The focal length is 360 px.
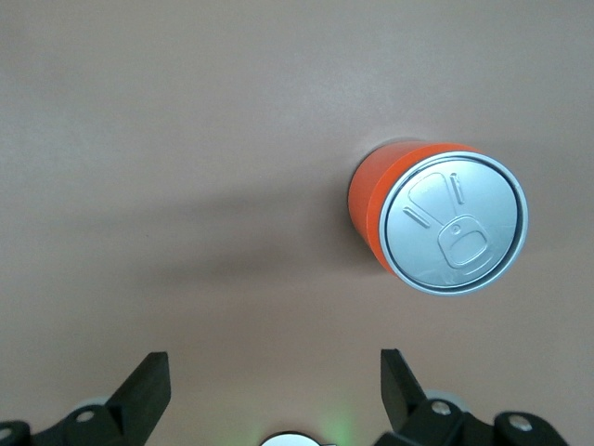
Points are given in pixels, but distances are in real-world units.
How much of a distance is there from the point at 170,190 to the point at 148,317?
0.238 m

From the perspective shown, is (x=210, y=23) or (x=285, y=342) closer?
(x=210, y=23)

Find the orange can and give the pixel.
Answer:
[437,217]

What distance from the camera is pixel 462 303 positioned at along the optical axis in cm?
63.8

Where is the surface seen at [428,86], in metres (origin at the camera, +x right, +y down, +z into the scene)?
(0.200, -0.213, 0.553)

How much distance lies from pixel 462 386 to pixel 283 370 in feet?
1.123

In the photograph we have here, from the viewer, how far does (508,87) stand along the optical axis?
0.553 meters

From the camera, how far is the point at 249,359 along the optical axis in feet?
2.189

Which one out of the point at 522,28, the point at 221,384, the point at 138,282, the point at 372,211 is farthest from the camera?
the point at 221,384

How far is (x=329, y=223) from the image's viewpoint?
23.85 inches

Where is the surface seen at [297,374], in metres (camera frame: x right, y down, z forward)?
(-0.003, 0.283, 0.674)

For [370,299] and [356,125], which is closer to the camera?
[356,125]

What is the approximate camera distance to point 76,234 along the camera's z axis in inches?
24.06

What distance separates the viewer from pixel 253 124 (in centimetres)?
56.8

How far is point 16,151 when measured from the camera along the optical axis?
578 mm

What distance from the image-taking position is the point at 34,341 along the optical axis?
66.0cm

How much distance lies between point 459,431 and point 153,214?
23.10 inches

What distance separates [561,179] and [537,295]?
20.6cm
